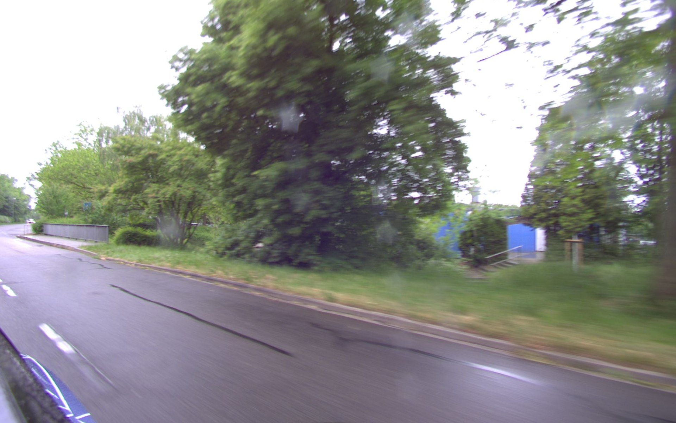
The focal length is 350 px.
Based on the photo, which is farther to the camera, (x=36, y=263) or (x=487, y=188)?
(x=487, y=188)

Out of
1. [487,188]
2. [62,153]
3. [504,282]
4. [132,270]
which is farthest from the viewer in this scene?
[62,153]

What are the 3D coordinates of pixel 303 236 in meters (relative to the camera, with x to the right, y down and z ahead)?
(-0.79, 0.68, 9.53)

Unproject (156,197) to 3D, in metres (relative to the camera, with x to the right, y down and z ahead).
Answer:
(-7.62, -0.56, 15.22)

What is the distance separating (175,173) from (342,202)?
1055 cm

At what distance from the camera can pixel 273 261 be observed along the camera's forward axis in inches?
406

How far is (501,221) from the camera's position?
23168 millimetres

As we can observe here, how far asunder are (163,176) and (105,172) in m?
26.4

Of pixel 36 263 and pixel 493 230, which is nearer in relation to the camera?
pixel 36 263

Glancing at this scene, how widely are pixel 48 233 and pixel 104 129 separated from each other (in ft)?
35.7

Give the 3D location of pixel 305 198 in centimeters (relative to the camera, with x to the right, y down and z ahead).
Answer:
(-65, -27, 842)

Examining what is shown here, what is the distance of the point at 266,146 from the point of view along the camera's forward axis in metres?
11.6

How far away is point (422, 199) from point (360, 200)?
533cm

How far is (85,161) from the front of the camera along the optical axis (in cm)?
3760

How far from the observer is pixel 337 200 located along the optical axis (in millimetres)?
8699

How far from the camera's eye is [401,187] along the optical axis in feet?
44.0

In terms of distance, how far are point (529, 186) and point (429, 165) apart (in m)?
13.6

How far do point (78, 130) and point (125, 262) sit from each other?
3564 centimetres

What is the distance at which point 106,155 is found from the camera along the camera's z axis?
108 feet

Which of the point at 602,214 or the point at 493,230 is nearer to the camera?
the point at 602,214

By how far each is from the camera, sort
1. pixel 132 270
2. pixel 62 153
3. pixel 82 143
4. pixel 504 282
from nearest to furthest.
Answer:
pixel 132 270 < pixel 504 282 < pixel 62 153 < pixel 82 143

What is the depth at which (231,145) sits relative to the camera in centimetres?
957

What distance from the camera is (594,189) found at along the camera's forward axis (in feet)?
63.3
